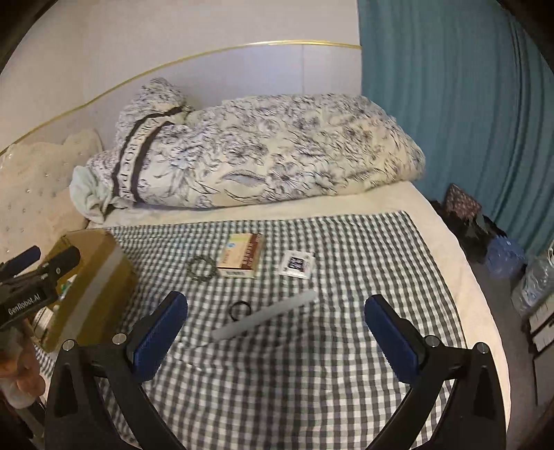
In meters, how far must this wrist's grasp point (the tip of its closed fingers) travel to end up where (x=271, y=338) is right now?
0.226

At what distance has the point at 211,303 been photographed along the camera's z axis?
0.378 m

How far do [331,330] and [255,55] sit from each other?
4.270 feet

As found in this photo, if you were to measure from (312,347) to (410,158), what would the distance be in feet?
2.209

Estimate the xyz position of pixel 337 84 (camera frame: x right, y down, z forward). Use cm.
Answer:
(34.3, -83.9, 96.4)

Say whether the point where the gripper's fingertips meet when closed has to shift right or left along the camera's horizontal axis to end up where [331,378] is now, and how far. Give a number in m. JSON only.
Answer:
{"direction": "right", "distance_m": 0.079}

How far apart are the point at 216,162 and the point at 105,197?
507 millimetres

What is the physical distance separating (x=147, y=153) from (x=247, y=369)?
63.6 cm

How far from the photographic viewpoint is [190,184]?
1.829ft

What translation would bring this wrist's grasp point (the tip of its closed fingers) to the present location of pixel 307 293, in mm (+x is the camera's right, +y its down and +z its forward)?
(55, 74, 243)

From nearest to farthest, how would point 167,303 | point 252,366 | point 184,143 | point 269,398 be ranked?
point 167,303, point 269,398, point 252,366, point 184,143

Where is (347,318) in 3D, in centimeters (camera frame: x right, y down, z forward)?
(12.0, 14.7, 33.0)

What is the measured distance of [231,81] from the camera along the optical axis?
0.993 m

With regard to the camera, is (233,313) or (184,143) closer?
(233,313)

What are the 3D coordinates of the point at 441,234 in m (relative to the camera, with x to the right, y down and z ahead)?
(0.432, 0.004, 0.439)

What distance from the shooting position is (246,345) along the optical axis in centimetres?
30.2

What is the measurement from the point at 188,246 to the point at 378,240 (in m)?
0.456

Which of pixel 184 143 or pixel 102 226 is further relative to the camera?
pixel 102 226

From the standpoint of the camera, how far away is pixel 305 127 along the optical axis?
691mm

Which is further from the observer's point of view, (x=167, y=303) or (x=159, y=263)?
(x=159, y=263)

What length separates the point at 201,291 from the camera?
39.3cm

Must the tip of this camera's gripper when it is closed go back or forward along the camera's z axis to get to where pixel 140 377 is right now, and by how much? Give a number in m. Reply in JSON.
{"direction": "back", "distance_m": 0.079}

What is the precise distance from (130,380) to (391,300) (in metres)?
0.394

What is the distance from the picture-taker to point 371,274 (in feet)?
1.278

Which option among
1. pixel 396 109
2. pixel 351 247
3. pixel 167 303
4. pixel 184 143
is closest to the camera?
pixel 167 303

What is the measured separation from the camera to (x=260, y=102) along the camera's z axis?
69.9 centimetres

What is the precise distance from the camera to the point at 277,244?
1.580 feet
